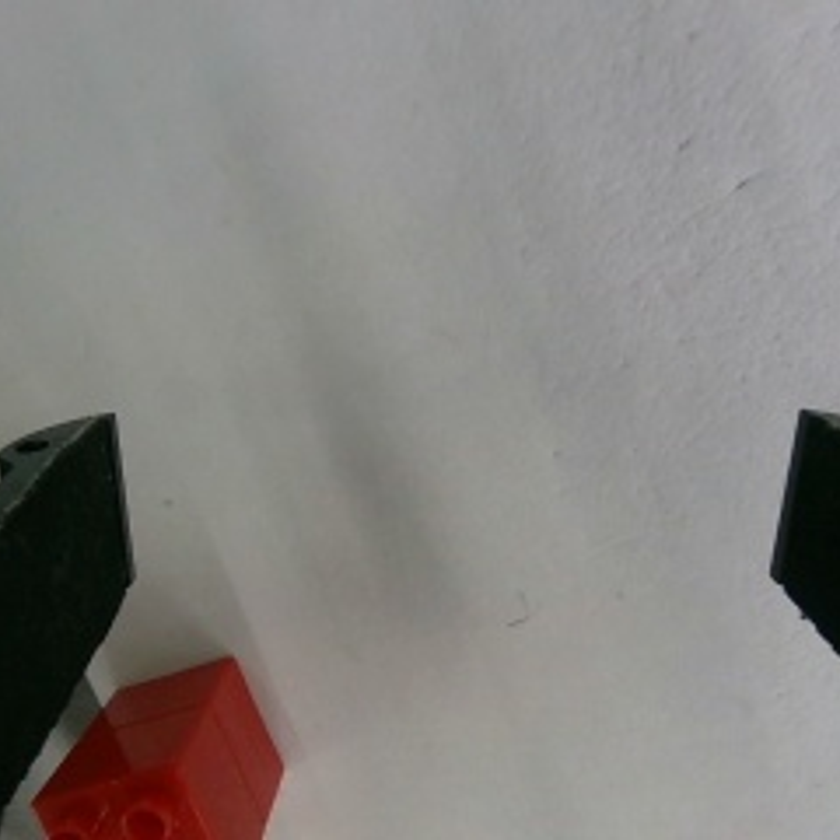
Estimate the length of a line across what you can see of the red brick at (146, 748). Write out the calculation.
True span ≈ 4.2 cm
Endpoints: (75, 748), (274, 748)
Span in pixels = 274 - 75 = 199 px
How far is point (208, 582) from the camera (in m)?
0.17
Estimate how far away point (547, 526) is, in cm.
16.0
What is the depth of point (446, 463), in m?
0.16
